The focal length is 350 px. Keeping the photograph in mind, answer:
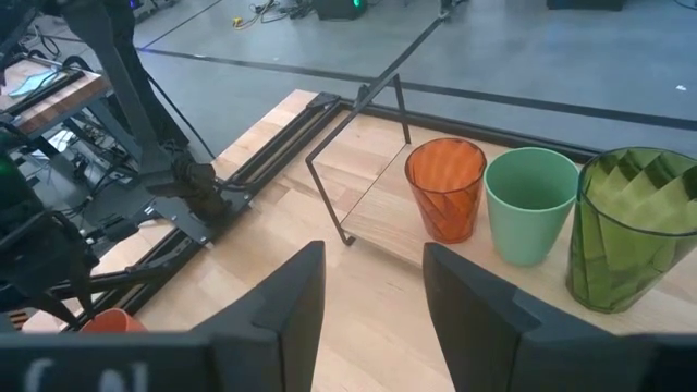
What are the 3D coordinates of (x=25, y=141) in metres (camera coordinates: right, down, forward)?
(-1.286, -0.221, 1.399)

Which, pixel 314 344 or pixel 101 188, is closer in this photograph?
pixel 314 344

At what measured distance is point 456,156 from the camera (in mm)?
417

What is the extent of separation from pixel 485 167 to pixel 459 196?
45 millimetres

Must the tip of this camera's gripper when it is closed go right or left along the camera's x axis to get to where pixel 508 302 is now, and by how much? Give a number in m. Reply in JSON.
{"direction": "right", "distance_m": 0.020}

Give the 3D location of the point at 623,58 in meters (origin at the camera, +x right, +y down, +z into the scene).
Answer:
(1.565, -0.783, 1.988)

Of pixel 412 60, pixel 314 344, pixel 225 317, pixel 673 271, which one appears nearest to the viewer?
pixel 225 317

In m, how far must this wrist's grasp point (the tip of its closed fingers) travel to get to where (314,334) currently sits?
0.036

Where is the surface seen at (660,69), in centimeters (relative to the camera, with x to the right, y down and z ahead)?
(165.2, -67.2, 185.2)

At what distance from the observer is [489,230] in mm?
457

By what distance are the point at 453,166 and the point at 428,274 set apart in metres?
0.346

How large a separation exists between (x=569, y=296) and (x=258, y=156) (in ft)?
1.957

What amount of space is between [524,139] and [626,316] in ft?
1.066

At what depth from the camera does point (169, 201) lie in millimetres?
717

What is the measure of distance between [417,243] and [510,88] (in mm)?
1951

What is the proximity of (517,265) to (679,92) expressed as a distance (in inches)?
79.32

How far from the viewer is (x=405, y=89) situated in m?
2.369

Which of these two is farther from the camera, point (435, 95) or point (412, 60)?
point (412, 60)

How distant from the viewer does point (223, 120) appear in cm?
273.6

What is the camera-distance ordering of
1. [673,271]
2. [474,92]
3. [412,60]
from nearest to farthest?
[673,271], [474,92], [412,60]

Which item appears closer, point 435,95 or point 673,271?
point 673,271

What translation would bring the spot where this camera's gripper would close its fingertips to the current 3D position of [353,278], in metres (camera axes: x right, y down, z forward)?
(-0.002, 0.100, 0.403)

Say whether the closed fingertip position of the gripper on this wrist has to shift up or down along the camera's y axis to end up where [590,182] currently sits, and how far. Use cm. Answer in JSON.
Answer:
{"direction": "up", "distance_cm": 3.1}

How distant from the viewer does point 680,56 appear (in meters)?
1.885

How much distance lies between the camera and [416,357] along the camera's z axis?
0.415m

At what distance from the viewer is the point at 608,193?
322 millimetres

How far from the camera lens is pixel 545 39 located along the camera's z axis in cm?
232.5
